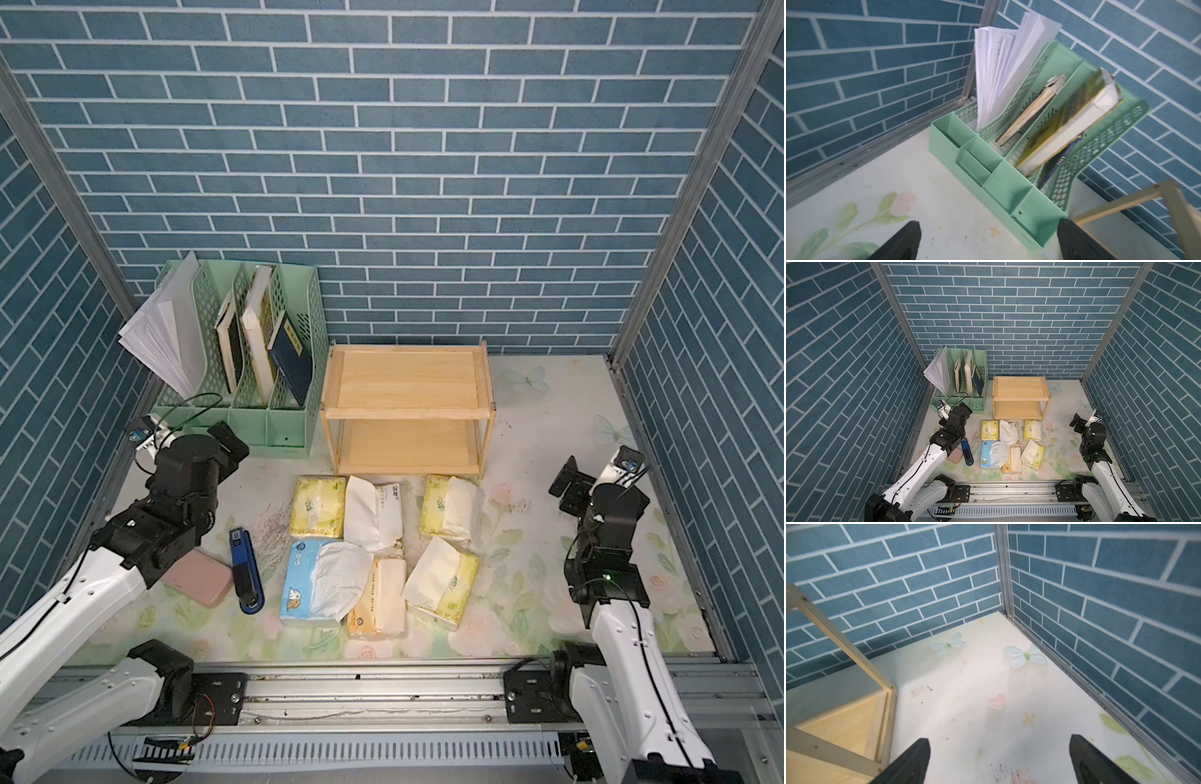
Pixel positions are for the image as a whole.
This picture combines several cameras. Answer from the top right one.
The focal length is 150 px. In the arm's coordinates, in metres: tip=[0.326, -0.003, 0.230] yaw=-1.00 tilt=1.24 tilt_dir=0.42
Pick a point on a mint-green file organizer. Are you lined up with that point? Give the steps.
Mint-green file organizer: pixel (1001, 180)
Where the gripper would land if lowered straight down: (937, 259)
Offset right in the picture ≈ 0.112 m
Offset up in the picture ≈ 0.140 m
Picture right, in the arm's axes = (cos(yaw), sin(yaw)) = (cos(-1.00), sin(-1.00)) = (0.540, -0.841)
Picture up, in the arm's axes = (-sin(yaw), cos(yaw)) = (0.841, 0.540)
Move = offset right * picture right + offset up * picture up = 0.112 * (0.540, -0.841) + 0.140 * (0.841, 0.540) = (0.178, -0.019) m
New position = tip + move = (0.326, -0.003) + (0.178, -0.019) = (0.504, -0.022) m
Distance to move = sqrt(0.178^2 + (-0.019)^2) = 0.179 m
Lined up (within 0.02 m)? 0.179 >= 0.02, so no
